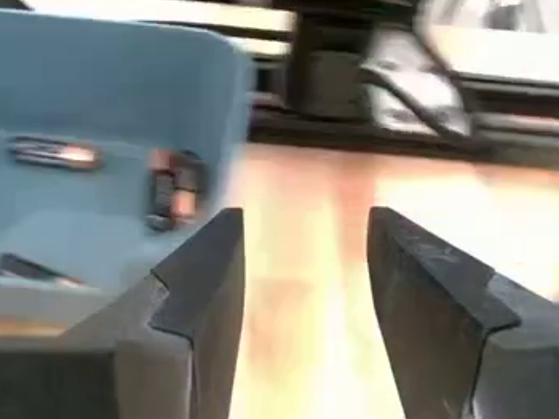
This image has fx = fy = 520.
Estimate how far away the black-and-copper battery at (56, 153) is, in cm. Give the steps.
Real size ≈ 5.3 cm
Edges: (8, 147), (100, 160)
Size in the image = √((100 - 8)² + (160 - 147)²) = 93 px
Depth = focal length × real size / size in the image = 520 × 5.3 / 93 = 29.6 cm
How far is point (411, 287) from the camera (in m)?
0.080
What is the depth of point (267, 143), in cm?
32.4
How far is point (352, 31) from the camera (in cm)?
27.8
